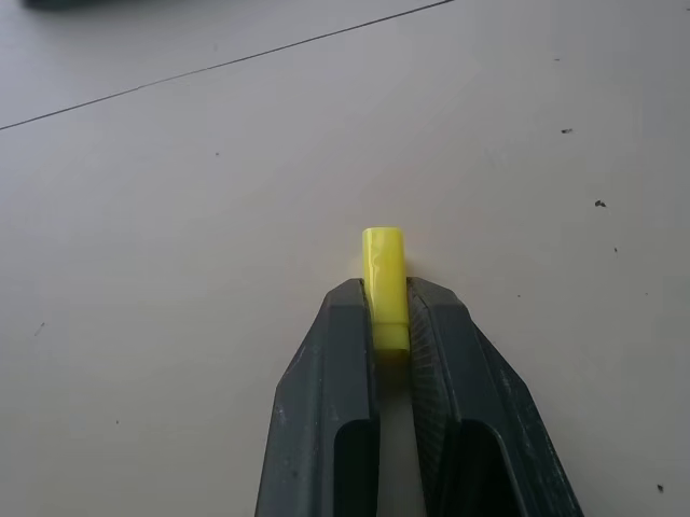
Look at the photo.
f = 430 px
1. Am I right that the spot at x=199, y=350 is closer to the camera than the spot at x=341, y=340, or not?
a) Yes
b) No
b
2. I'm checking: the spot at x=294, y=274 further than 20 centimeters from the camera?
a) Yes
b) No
b
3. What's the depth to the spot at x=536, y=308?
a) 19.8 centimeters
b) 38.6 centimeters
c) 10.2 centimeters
c
